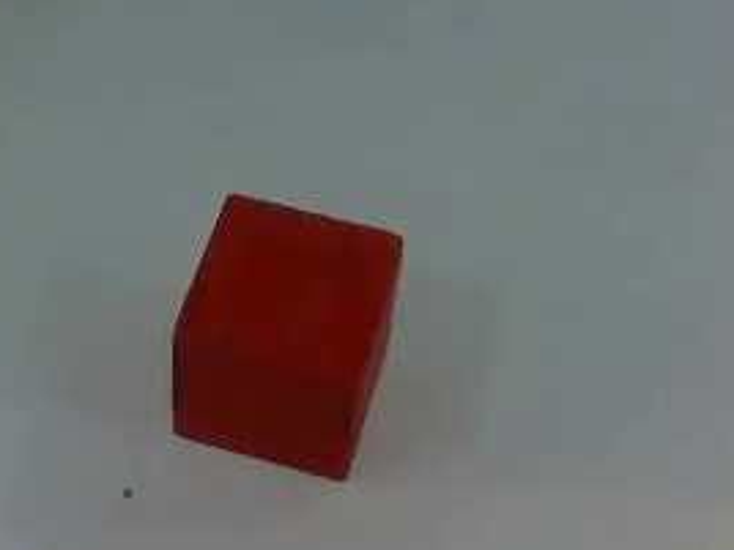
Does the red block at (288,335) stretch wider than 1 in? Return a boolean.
true

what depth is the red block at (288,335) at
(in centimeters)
41.0

